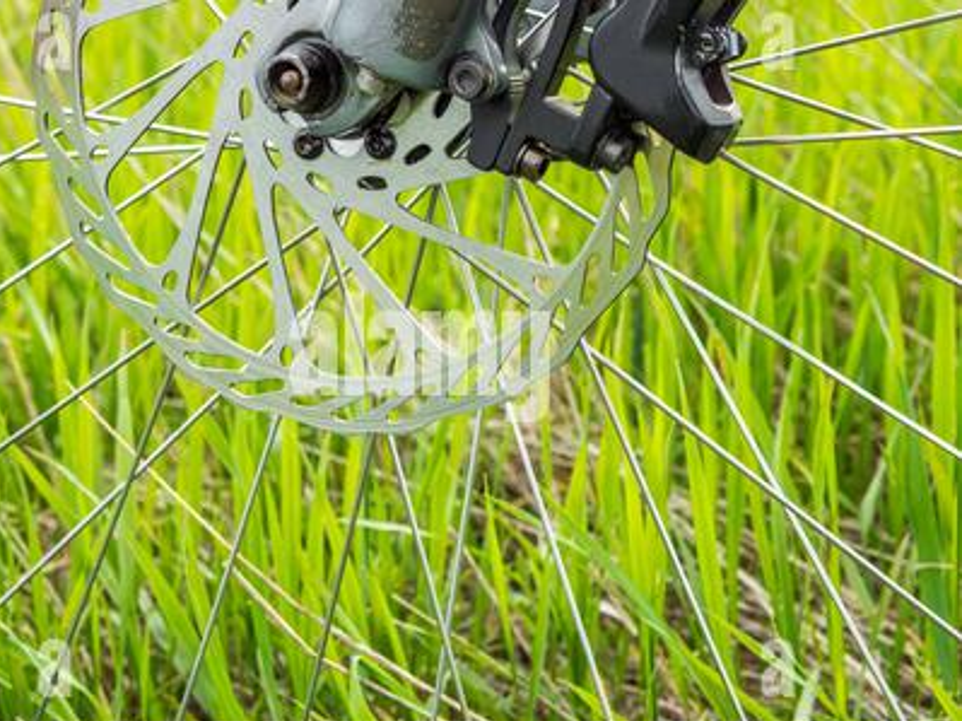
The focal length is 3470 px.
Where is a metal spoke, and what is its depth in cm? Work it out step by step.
Pixel: (138, 454)
Endpoints: (37, 719), (244, 165)
Size in the image = sqrt((244 - 37)^2 + (719 - 165)^2) = 591 px
True size ≈ 16.0 cm
Distance from the camera = focal length * true size / size in the image = 3470 * 16.0 / 591 = 93.9 cm
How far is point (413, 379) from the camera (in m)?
0.836
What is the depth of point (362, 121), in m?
0.818
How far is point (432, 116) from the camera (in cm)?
82.0
